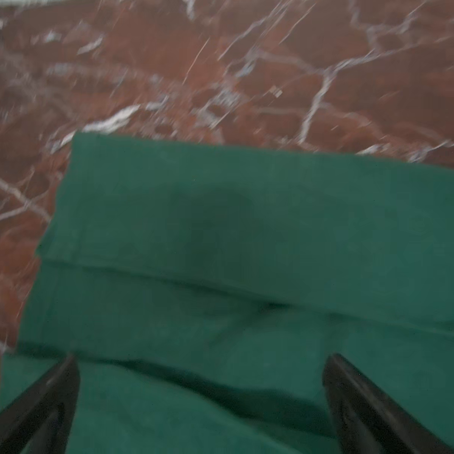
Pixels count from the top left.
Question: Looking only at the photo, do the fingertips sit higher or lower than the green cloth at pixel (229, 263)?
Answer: The fingertips are lower in the photo.

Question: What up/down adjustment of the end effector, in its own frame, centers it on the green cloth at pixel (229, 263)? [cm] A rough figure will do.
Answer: In the gripper's frame, the vertical correction needed to align with the green cloth at pixel (229, 263) is 3 centimetres down.

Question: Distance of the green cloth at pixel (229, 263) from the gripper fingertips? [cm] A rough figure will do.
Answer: Straight-line range from the fingertips to the green cloth at pixel (229, 263): 12 centimetres.

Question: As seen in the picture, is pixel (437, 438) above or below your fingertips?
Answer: Pixel (437, 438) appears below the fingertips in the picture.

